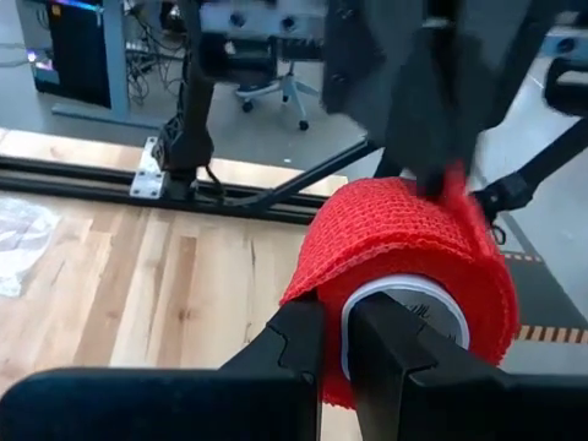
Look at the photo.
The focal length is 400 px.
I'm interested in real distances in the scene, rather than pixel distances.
Q: How much distance lies between point (404, 56) and point (11, 214), point to point?
A: Roughly 71.1 cm.
Q: What's the depth to point (33, 23)?
A: Roughly 201.2 cm.
Q: Give a pixel on the bandage, and its distance along the optical axis in cm. If something is missing from the image, reply 'none'.
A: (412, 263), 8.9 cm
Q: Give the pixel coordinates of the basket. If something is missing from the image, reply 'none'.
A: none
